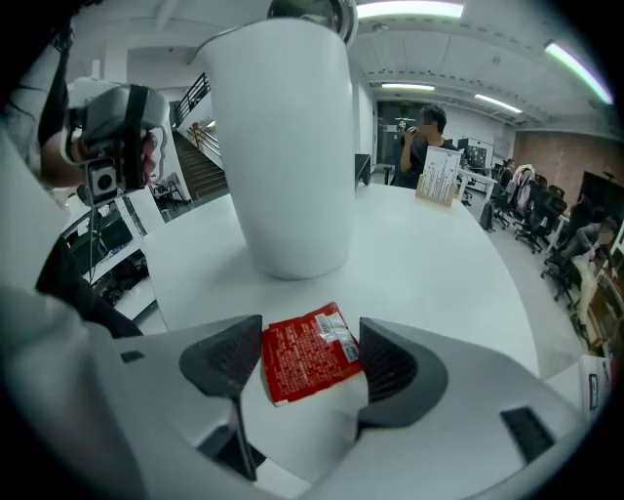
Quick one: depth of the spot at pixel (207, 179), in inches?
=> Roughly 126.0 inches.
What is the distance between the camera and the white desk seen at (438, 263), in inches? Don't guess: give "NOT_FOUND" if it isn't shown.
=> Maybe 6.1 inches.
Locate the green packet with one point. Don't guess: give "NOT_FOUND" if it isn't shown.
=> NOT_FOUND
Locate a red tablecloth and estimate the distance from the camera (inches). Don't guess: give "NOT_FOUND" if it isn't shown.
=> NOT_FOUND
